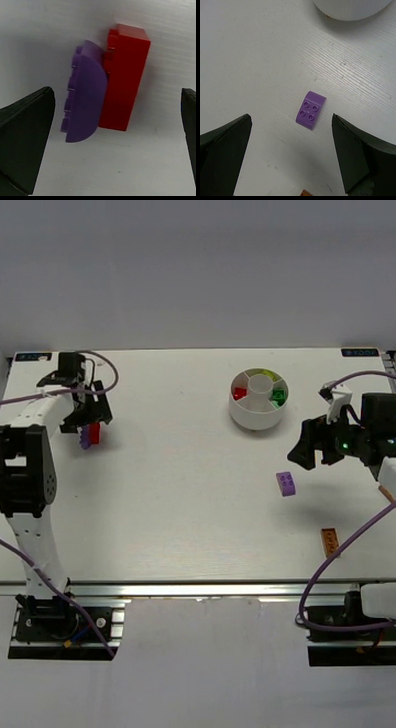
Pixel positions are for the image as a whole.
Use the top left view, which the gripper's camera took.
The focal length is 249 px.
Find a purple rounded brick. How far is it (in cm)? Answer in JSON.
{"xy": [84, 93], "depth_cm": 15.2}
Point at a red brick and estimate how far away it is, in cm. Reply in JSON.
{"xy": [124, 77], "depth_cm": 15.0}
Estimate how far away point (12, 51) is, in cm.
17.2
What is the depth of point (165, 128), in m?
0.20
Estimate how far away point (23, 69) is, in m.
0.18
